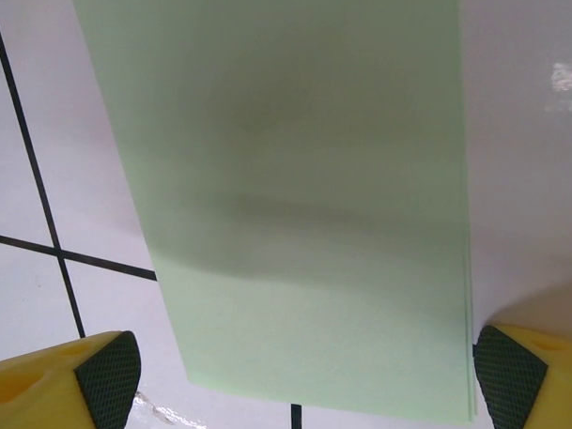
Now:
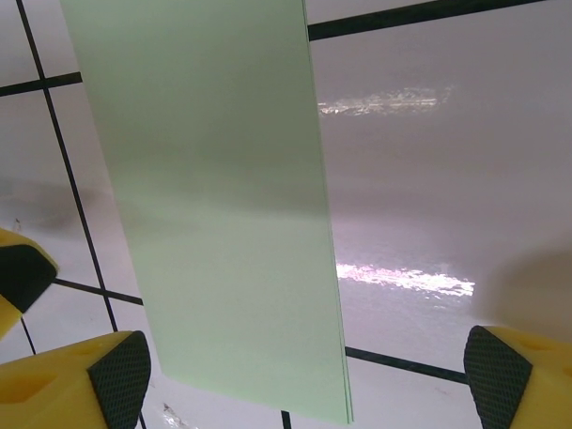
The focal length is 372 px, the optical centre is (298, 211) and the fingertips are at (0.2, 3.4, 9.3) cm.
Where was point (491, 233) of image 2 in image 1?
out of view
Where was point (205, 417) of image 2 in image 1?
[187, 406]
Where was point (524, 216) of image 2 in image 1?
out of view
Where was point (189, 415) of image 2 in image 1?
[166, 403]
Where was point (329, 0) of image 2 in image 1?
out of view
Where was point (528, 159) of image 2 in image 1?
out of view
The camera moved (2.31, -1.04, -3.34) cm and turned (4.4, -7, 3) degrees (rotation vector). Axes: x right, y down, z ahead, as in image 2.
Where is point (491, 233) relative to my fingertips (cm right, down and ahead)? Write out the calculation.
In image 1: out of view, so can't triangulate
Depth by eye ~ 9.3 cm
Right of the camera = (x - centre x) * depth / focal length = (491 - 298) * 9.3 / 372 = 4.8 cm
Down from the camera = (y - centre y) * depth / focal length = (233 - 211) * 9.3 / 372 = 0.6 cm
Offset = (right, down, depth) - fingertips = (4.8, 0.6, 9.3) - (0.2, 3.4, 9.3) = (4.6, -2.8, 0.0) cm
Would the fingertips close on that exact spot? no
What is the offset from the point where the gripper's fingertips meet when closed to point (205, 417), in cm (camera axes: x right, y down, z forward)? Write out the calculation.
In image 1: (187, 406)
Lens distortion: small
With the camera's turn undone = (187, 406) rotated by (-4.4, 7, -3) degrees = (242, 443)
Disparity in x = 242 - 205 = 37 px
Pixels from centre = 242 - 298 = -56 px
Depth = (focal length * move right - pixels from centre * move ahead) / disparity = (372 * 2.31 - (-56) * (-3.34)) / 37 = (859.32 - 187.04) / 37 = 672.28 / 37 = 18.2 cm
Right of the camera = (x - centre x) * depth / focal length = (205 - 298) * 18.2 / 372 = -4.5 cm
Down from the camera = (y - centre y) * depth / focal length = (417 - 211) * 18.2 / 372 = 10.1 cm
Offset = (right, down, depth) - fingertips = (-4.5, 10.1, 18.2) - (0.2, 3.4, 9.3) = (-4.7, 6.7, 8.9) cm
Would the fingertips close on that exact spot? no
